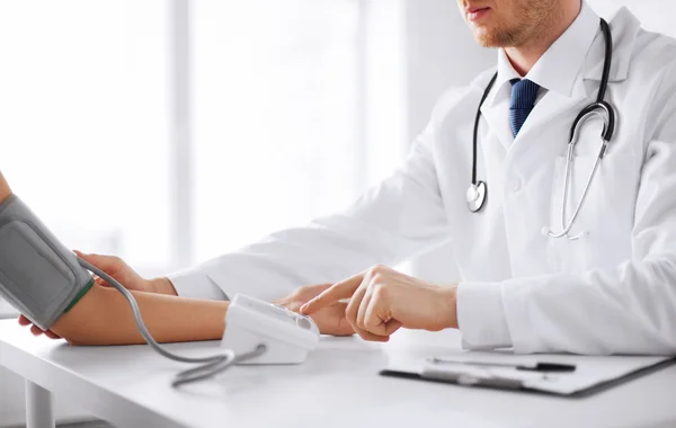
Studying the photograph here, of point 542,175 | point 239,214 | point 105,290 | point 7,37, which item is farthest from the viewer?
point 239,214

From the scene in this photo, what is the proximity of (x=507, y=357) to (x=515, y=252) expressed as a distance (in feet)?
1.54

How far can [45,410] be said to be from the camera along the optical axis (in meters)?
1.14

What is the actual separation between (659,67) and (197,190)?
1.98m

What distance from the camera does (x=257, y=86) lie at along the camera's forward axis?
295 cm

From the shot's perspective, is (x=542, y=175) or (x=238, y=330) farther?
(x=542, y=175)

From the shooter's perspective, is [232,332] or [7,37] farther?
[7,37]

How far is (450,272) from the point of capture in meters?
2.94

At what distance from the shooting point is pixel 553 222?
3.75 ft

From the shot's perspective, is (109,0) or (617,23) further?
(109,0)

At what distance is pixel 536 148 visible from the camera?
46.0 inches

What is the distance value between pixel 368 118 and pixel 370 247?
6.24 ft

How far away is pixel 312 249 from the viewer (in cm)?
132

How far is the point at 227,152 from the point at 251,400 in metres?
2.36

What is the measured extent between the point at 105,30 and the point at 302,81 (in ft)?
2.77

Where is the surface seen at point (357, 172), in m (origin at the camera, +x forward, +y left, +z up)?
(3.24, -0.09, 0.18)

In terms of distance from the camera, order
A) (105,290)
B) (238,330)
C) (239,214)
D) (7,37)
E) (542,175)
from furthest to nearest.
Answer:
(239,214)
(7,37)
(542,175)
(105,290)
(238,330)

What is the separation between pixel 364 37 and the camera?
3.22 m

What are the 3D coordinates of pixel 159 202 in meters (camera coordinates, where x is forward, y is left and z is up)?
(2.69, 0.66, 0.04)

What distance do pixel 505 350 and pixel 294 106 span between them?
2332 mm

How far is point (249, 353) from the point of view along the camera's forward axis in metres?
0.71

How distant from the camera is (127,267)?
1.07 m

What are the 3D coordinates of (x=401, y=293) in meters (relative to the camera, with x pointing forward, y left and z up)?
(0.82, -0.07, -0.09)
